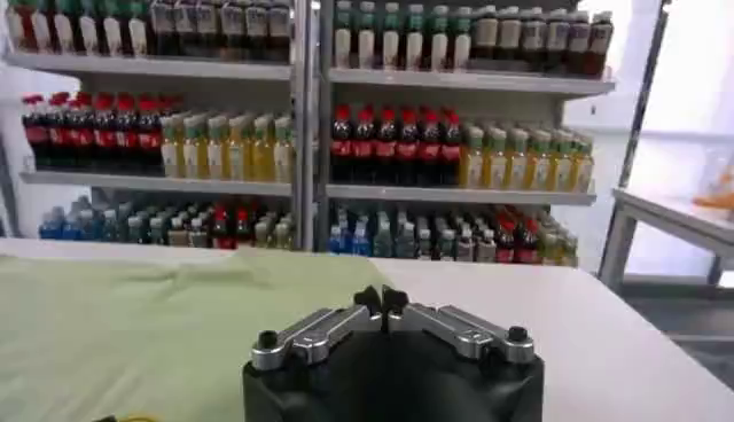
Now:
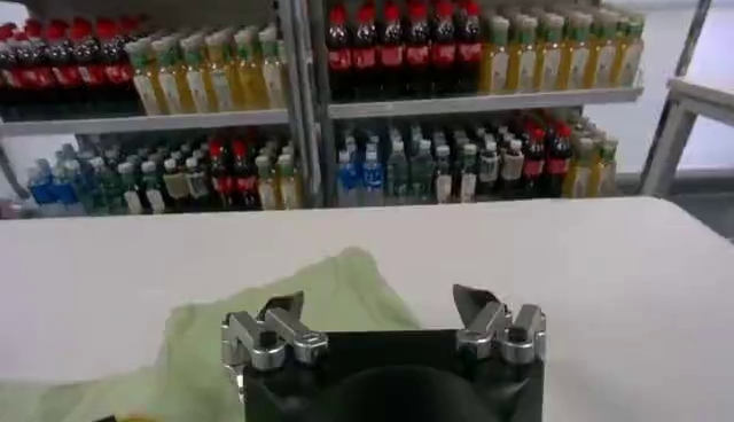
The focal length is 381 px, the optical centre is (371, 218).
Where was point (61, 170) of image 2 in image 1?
[74, 218]
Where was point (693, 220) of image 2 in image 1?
[600, 286]
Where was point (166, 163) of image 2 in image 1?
[173, 220]
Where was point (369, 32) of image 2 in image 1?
[368, 129]
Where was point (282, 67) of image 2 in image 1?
[291, 149]
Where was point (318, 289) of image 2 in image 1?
[307, 306]
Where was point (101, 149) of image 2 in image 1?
[114, 203]
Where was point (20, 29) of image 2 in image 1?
[72, 97]
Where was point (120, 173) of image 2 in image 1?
[129, 226]
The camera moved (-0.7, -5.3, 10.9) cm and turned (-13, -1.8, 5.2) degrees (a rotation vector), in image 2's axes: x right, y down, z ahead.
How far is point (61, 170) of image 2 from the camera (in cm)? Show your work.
Match in image 1: (74, 218)
Lens distortion: small
Corrected for the turn = (74, 218) rotated by (13, 1.8, -5.2) degrees = (85, 158)
Disparity in x = 85 - 61 = 24 px
Pixels from centre = 85 - 371 = -286 px
Depth = (focal length × move right - pixels from centre × move ahead) / disparity = (381 × (-0.7) - (-286) × 10.9) / 24 = (-266.7 - (-3117.4)) / 24 = 2850.7 / 24 = 118.8 cm
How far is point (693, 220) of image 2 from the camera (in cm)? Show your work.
Match in image 1: (600, 286)
Lens distortion: small
Corrected for the turn = (600, 286) rotated by (13, 1.8, -5.2) degrees = (616, 178)
Disparity in x = 616 - 693 = -77 px
Pixels from centre = 616 - 371 = 245 px
Depth = (focal length × move right - pixels from centre × move ahead) / disparity = (381 × (-0.7) - 245 × 10.9) / (-77) = (-266.7 - 2670.5) / (-77) = -2937.2 / (-77) = 38.1 cm
